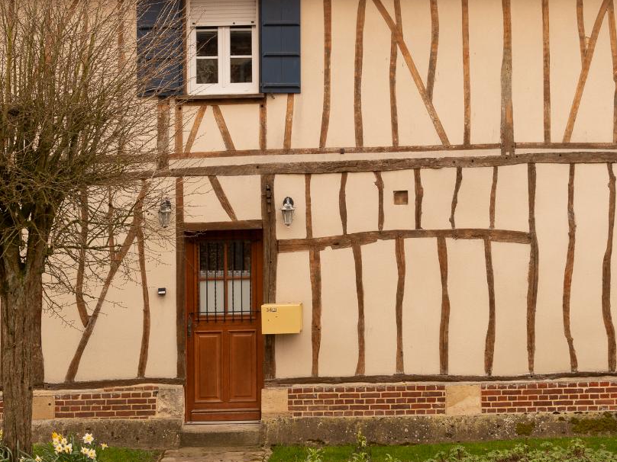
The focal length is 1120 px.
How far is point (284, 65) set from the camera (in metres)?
12.0

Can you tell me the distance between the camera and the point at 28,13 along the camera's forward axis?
905 centimetres

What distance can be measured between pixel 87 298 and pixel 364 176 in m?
3.24

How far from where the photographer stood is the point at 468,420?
12139mm

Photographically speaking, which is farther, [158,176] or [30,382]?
[158,176]

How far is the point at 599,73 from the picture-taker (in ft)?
39.3

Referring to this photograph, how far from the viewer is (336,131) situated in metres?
12.1

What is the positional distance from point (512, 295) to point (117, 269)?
167 inches

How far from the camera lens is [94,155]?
9212 mm

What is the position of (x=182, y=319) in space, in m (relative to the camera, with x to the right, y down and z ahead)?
(-1.36, 0.94, 12.26)

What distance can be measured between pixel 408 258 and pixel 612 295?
2227 millimetres

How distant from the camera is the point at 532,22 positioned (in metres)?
12.0

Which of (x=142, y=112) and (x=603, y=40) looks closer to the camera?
(x=142, y=112)

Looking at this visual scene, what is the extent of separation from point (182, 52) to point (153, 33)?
0.94 meters

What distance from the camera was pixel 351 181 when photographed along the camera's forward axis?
12.1 meters

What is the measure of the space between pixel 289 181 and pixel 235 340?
1.85 metres

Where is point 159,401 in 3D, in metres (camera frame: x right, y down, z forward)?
(-1.58, 1.81, 12.22)

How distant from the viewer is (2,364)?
9.55 metres

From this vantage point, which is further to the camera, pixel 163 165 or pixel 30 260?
pixel 163 165

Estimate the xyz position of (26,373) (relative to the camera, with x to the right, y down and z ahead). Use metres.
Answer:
(-2.39, 1.20, 9.75)

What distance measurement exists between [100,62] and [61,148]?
0.94m
